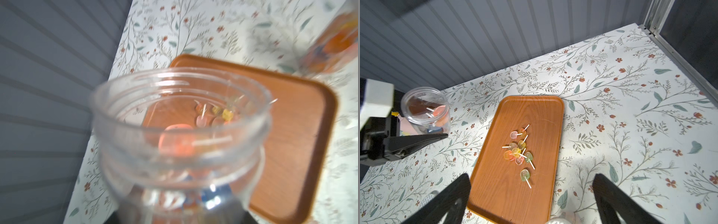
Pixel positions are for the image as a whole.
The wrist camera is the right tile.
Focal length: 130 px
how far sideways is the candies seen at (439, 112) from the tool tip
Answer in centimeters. left by 14.6
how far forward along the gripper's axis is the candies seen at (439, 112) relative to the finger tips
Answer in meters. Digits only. 0.107
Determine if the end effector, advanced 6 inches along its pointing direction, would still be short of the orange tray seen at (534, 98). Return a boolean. True
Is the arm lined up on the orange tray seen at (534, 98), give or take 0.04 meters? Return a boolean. False
